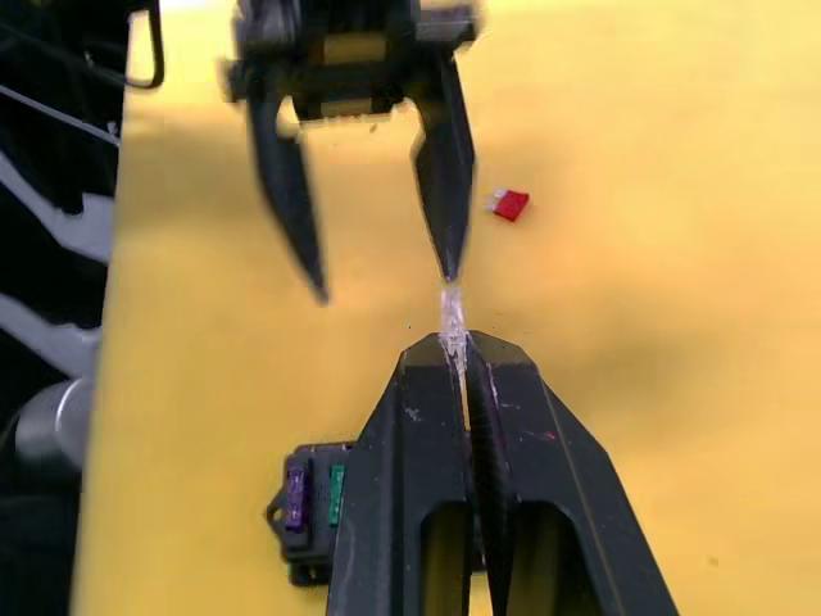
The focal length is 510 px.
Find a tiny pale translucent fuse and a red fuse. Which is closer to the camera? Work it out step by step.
Tiny pale translucent fuse: pixel (449, 315), depth ≈ 10.0 cm
Red fuse: pixel (509, 204), depth ≈ 25.1 cm
Comparison: 10.0 < 25.1
Closer to the camera: tiny pale translucent fuse
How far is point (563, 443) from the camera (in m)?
0.066
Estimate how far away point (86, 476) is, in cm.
21.5
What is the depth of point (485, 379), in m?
0.076
